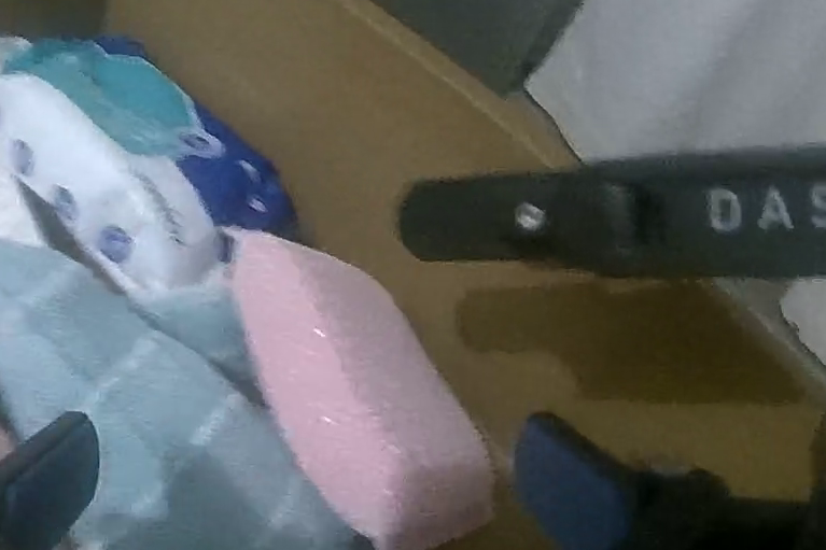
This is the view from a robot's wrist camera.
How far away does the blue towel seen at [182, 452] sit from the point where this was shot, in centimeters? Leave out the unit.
19.6

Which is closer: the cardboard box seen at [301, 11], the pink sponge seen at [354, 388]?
pink sponge

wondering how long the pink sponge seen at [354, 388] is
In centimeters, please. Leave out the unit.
10.5

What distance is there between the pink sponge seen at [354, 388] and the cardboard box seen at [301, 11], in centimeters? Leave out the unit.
12.5

